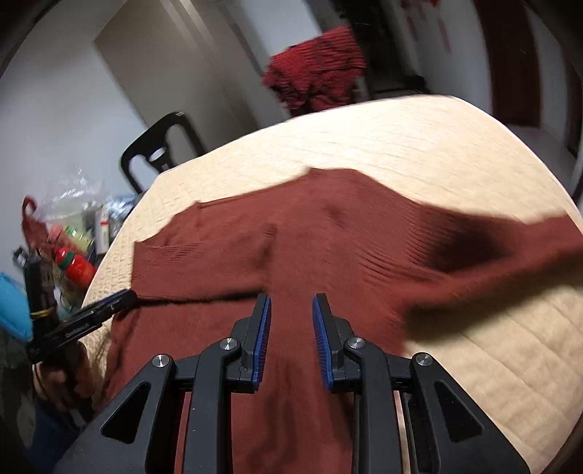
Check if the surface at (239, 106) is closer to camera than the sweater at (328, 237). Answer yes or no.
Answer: no
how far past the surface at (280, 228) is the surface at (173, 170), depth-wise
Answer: 40.2 centimeters
